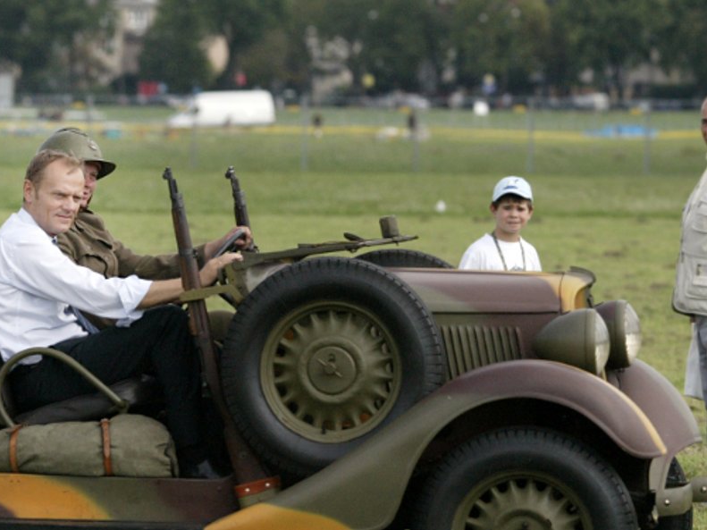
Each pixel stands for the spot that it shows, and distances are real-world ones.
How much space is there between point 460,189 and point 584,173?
13988 millimetres

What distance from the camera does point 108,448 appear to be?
10056 mm

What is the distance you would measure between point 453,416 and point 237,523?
838 mm

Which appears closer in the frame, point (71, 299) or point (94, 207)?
point (71, 299)

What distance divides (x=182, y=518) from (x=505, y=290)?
1425mm

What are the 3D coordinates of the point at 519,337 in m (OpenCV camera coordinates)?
(0.59, 0.26, 10.36)

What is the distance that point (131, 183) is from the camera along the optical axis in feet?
200

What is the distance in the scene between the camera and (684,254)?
14075 millimetres

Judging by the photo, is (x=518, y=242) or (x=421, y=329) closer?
(x=421, y=329)

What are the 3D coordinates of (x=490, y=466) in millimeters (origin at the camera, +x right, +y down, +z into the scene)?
(454, 668, 9652)

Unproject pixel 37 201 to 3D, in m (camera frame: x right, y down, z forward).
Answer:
(-1.14, -0.23, 10.50)

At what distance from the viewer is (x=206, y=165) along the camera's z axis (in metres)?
75.7

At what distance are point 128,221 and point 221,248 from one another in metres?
33.5

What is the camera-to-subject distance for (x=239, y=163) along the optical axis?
77.8 metres

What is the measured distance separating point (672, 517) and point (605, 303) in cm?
105

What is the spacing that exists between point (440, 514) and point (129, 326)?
1.37m

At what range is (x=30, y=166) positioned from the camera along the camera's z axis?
10.6m

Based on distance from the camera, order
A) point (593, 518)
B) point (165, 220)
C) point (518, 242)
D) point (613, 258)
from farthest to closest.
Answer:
point (165, 220)
point (613, 258)
point (518, 242)
point (593, 518)

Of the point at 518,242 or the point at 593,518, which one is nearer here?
the point at 593,518

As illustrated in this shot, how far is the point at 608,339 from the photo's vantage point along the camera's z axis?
10.0 metres

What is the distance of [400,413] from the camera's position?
32.2ft

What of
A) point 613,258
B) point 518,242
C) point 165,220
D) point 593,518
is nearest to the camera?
point 593,518

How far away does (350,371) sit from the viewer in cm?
985
